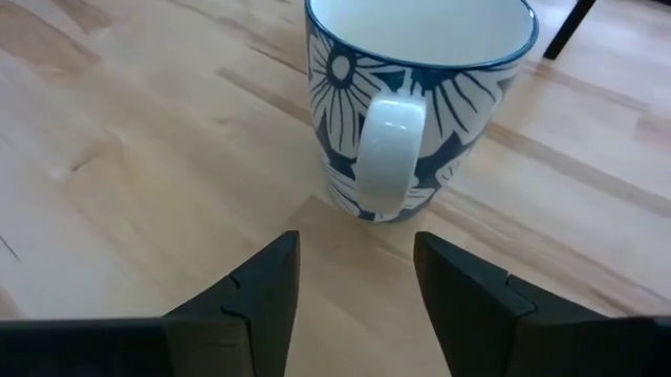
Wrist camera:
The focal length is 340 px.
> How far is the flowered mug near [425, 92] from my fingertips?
~2.0 in
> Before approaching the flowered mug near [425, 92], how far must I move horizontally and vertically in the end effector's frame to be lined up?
right by 0.7 in / up by 1.8 in
